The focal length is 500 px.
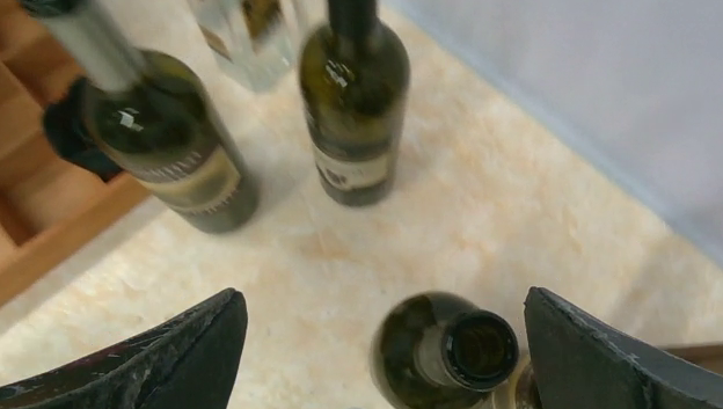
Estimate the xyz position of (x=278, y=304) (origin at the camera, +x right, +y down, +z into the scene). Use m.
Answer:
(-0.075, 0.092, 0.466)

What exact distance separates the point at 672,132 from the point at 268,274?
1.287 ft

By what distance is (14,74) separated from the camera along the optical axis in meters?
0.49

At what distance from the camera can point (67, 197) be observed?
1.625ft

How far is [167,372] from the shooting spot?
97mm

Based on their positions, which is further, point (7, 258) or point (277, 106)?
point (277, 106)

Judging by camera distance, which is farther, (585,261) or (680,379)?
(585,261)

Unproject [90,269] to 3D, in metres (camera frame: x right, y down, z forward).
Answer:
(-0.248, 0.060, 0.477)

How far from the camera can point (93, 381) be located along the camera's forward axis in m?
0.08

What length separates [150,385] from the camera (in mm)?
90

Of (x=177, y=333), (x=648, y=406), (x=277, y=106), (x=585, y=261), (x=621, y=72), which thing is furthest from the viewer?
(x=277, y=106)

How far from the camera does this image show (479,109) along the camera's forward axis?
53.1cm

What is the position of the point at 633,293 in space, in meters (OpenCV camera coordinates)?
(0.267, 0.088, 0.468)

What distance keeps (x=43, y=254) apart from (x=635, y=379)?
489 millimetres

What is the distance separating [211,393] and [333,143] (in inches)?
10.17

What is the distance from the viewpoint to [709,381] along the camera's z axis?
3.00 inches

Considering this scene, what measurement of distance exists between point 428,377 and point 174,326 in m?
0.16

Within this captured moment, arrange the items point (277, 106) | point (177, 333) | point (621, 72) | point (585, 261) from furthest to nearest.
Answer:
point (277, 106), point (585, 261), point (621, 72), point (177, 333)

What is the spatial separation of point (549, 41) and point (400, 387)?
0.36 meters

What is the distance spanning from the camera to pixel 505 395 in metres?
0.32

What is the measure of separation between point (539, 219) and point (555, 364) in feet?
1.31

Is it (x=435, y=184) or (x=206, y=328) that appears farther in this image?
(x=435, y=184)

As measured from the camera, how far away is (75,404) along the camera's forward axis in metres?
0.07
